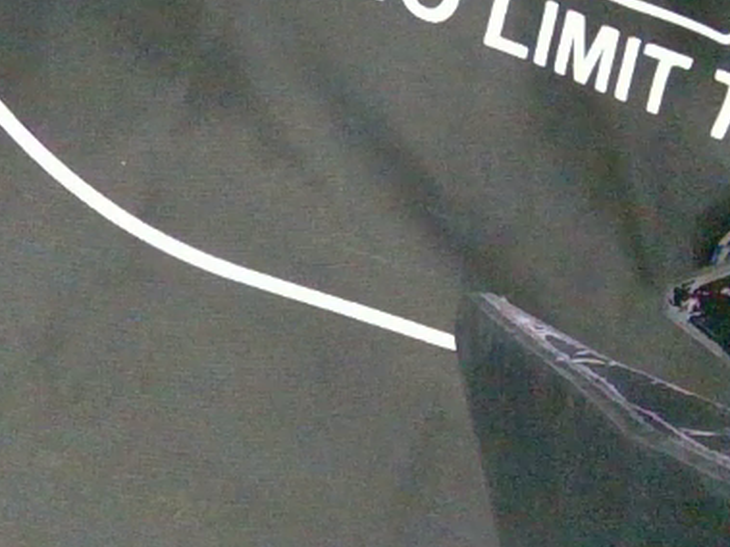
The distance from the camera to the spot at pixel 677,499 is 8.4 cm.
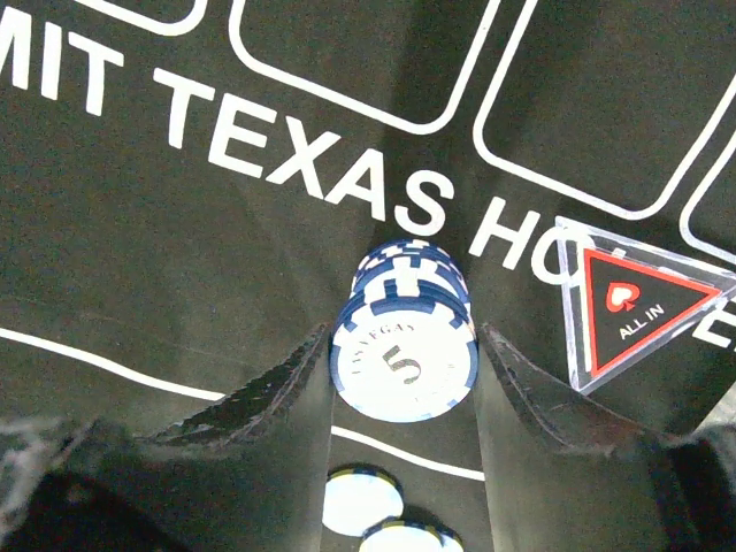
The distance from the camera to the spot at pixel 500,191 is 16.2 cm.
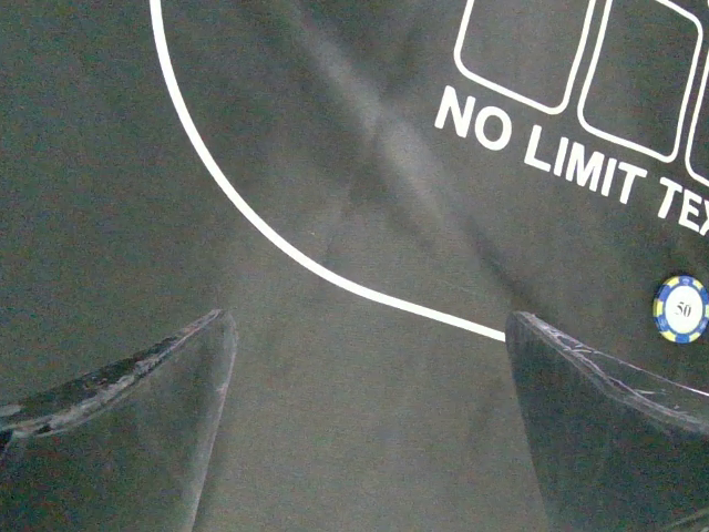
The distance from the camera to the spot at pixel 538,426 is 11.8 cm.
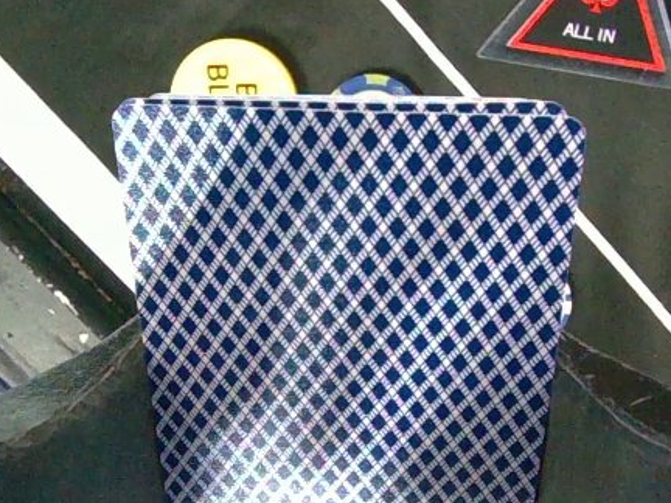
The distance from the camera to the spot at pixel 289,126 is 9.2 cm.
